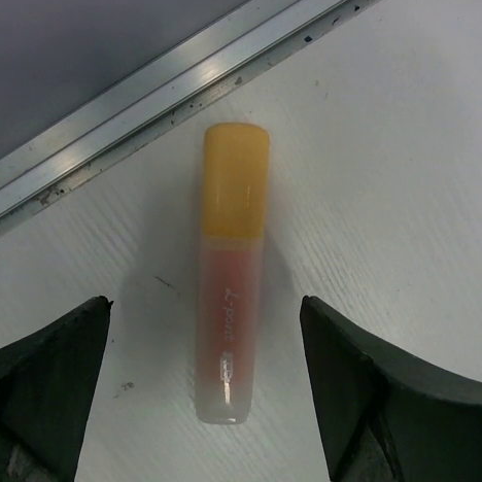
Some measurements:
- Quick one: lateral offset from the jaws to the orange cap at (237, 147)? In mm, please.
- Right by 10 mm.
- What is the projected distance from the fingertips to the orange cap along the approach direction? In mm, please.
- 37 mm.
